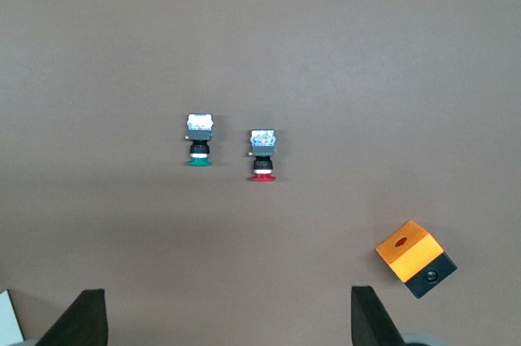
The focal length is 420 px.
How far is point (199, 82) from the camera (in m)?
0.631
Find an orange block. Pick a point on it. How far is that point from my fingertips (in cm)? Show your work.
Where the fingertips would meet: pixel (229, 294), depth ≈ 16.4 cm
Orange block: pixel (410, 248), depth ≈ 57.0 cm
Ahead = object depth − fingertip depth = 57.0 − 16.4 = 40.6 cm
Right of the fingertips ≈ 22.2 cm
Down from the fingertips ≈ 8.5 cm
Distance = √(ahead² + right² + down²) = √(40.6² + 22.2² + 8.5²) = 47.0 cm
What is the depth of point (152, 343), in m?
0.671
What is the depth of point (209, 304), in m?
0.663
